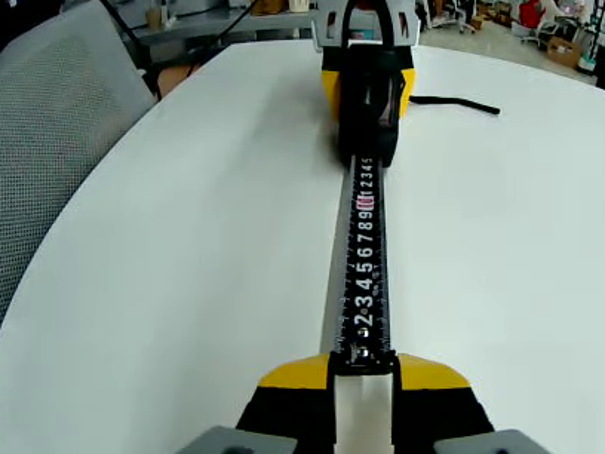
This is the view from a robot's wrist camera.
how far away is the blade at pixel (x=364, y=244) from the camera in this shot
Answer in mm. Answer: Approximately 170 millimeters.
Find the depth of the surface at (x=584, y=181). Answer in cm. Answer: Approximately 20.9 centimeters.
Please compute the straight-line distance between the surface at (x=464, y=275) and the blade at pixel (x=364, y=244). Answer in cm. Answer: Approximately 6.5 centimeters.
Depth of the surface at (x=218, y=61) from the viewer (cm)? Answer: Approximately 47.0 centimeters.
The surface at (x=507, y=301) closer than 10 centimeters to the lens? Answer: No.
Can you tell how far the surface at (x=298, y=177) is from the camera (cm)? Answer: Approximately 23.8 centimeters.
